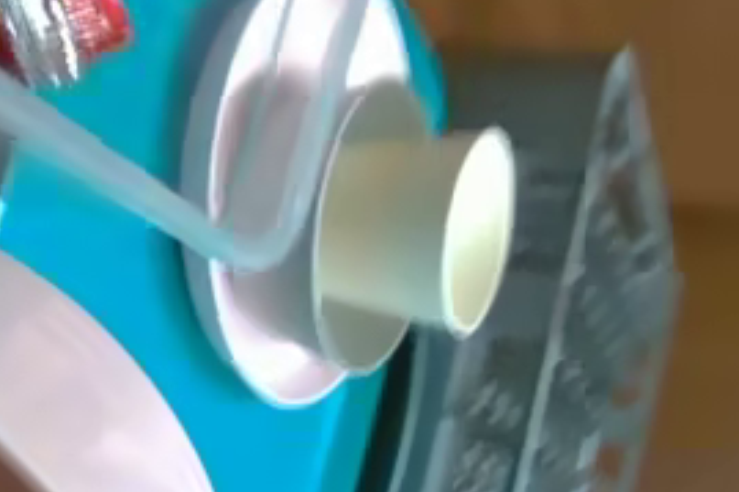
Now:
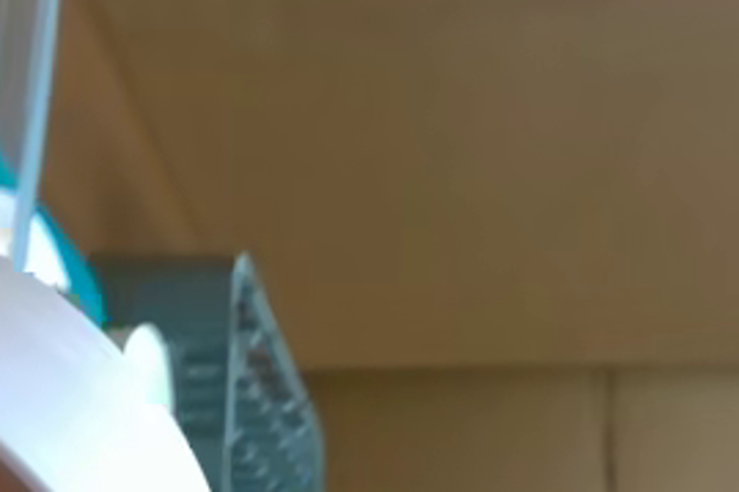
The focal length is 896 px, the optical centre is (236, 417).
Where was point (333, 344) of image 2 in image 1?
[710, 173]
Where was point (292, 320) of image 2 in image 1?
[671, 137]
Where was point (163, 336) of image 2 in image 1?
[512, 146]
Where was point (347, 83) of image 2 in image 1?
out of view
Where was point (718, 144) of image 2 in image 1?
out of view
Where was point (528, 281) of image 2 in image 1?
out of view
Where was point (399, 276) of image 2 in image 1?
out of view
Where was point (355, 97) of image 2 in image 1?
out of view
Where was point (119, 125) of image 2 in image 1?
out of view
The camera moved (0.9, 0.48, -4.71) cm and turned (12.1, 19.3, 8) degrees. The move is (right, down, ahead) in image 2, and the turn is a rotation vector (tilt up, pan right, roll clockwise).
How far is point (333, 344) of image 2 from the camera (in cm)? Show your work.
Match in image 1: (710, 173)
Lens distortion: small
With the camera's turn undone = (710, 173) rotated by (-12.1, -19.3, -8) degrees = (341, 348)
Parallax in x = 341 - 333 = 8 px, too small to triangulate
Depth by eye ~ 113.2 cm
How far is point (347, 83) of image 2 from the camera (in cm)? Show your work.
Match in image 1: out of view, so can't triangulate
Depth by eye ~ 66.3 cm
